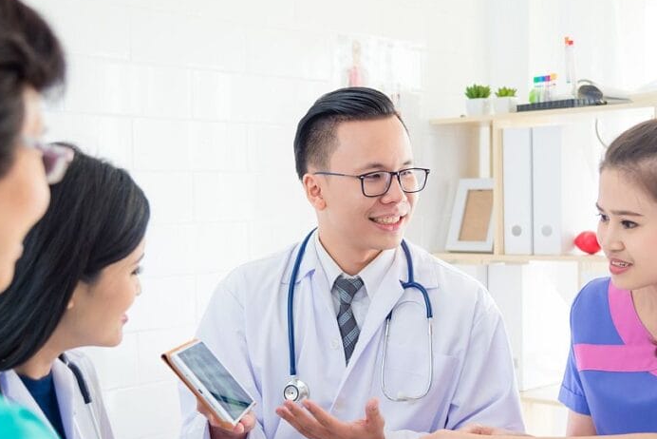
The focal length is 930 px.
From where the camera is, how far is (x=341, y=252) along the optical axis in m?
2.24

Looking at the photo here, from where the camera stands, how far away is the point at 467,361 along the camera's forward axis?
2108 mm

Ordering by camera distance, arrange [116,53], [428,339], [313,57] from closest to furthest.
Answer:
[428,339] → [116,53] → [313,57]

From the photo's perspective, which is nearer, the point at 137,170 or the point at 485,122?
the point at 137,170

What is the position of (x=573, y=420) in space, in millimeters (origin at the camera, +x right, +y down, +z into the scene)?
(522, 427, 1952)

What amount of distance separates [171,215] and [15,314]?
4.85ft

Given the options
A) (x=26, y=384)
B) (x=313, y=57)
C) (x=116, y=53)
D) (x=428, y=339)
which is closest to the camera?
(x=26, y=384)

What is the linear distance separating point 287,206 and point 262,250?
0.61ft

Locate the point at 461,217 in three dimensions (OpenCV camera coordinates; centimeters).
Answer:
(53, -1, 370)

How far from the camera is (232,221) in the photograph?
9.90 ft

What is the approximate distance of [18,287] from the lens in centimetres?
138

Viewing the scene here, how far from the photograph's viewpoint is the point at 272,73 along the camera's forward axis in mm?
3143

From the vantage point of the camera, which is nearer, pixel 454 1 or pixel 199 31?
pixel 199 31

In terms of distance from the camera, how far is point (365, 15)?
3465mm

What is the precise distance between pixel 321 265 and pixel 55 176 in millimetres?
1450

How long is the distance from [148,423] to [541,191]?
1598 millimetres

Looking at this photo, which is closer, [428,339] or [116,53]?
[428,339]

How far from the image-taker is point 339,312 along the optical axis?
7.17ft

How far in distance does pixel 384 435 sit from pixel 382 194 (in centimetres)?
57

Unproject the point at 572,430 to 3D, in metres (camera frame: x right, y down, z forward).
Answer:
(0.52, 0.45, 1.96)

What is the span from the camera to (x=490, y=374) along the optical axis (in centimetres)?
210

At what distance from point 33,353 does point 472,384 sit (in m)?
1.04

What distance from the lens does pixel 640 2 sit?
3.47m
